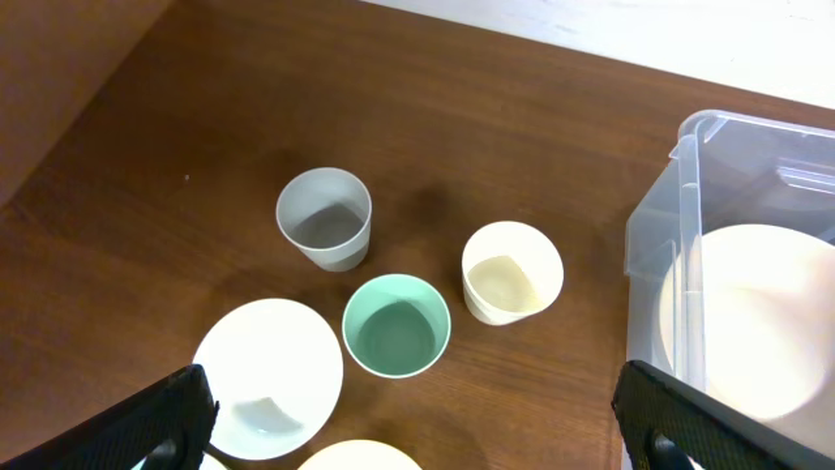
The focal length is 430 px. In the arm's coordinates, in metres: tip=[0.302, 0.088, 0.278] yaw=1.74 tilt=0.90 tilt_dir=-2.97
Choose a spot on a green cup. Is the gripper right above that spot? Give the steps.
Green cup: pixel (395, 319)
Going straight down, the gripper lands at: (417, 423)
Offset right in the image ~ -0.020 m
Offset up in the image ~ 0.087 m
Image right, in the arm's axes = (cos(yaw), sin(yaw)) = (cos(1.74), sin(1.74)) = (-0.168, 0.986)
Image up, in the arm's axes = (-sin(yaw), cos(yaw)) = (-0.986, -0.168)
Move = offset right * image right + offset up * image up = -0.020 * (-0.168, 0.986) + 0.087 * (-0.986, -0.168) = (-0.082, -0.034) m
Goal = tip + move = (0.302, 0.088) + (-0.082, -0.034) = (0.220, 0.054) m
Distance to move = sqrt((-0.082)**2 + (-0.034)**2) = 0.089 m
Lined up (within 0.02 m)? 0.089 >= 0.02, so no
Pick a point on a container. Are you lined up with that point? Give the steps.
Container: pixel (749, 171)
Going straight down, the gripper lands at: (417, 423)
Offset right in the image ~ 0.283 m
Offset up in the image ~ 0.195 m
Image right, in the arm's axes = (cos(yaw), sin(yaw)) = (cos(1.74), sin(1.74)) = (-0.168, 0.986)
Image up, in the arm's axes = (-sin(yaw), cos(yaw)) = (-0.986, -0.168)
Move = offset right * image right + offset up * image up = 0.283 * (-0.168, 0.986) + 0.195 * (-0.986, -0.168) = (-0.240, 0.246) m
Goal = tip + move = (0.302, 0.088) + (-0.240, 0.246) = (0.062, 0.334) m
Distance to move = sqrt((-0.240)**2 + 0.246**2) = 0.344 m
Lined up (within 0.02 m)? 0.344 >= 0.02, so no
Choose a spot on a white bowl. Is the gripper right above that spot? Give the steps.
White bowl: pixel (268, 354)
Going straight down, the gripper lands at: (417, 423)
Offset right in the image ~ -0.133 m
Offset up in the image ~ 0.055 m
Image right, in the arm's axes = (cos(yaw), sin(yaw)) = (cos(1.74), sin(1.74)) = (-0.168, 0.986)
Image up, in the arm's axes = (-sin(yaw), cos(yaw)) = (-0.986, -0.168)
Move = offset right * image right + offset up * image up = -0.133 * (-0.168, 0.986) + 0.055 * (-0.986, -0.168) = (-0.032, -0.140) m
Goal = tip + move = (0.302, 0.088) + (-0.032, -0.140) = (0.270, -0.052) m
Distance to move = sqrt((-0.032)**2 + (-0.140)**2) = 0.144 m
Lined up (within 0.02 m)? 0.144 >= 0.02, so no
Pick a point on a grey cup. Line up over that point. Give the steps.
Grey cup: pixel (322, 208)
Going straight down, the gripper lands at: (417, 423)
Offset right in the image ~ -0.091 m
Offset up in the image ~ 0.186 m
Image right, in the arm's axes = (cos(yaw), sin(yaw)) = (cos(1.74), sin(1.74)) = (-0.168, 0.986)
Image up, in the arm's axes = (-sin(yaw), cos(yaw)) = (-0.986, -0.168)
Move = offset right * image right + offset up * image up = -0.091 * (-0.168, 0.986) + 0.186 * (-0.986, -0.168) = (-0.168, -0.121) m
Goal = tip + move = (0.302, 0.088) + (-0.168, -0.121) = (0.134, -0.033) m
Distance to move = sqrt((-0.168)**2 + (-0.121)**2) = 0.207 m
Lined up already (within 0.02 m)? 0.207 >= 0.02, so no
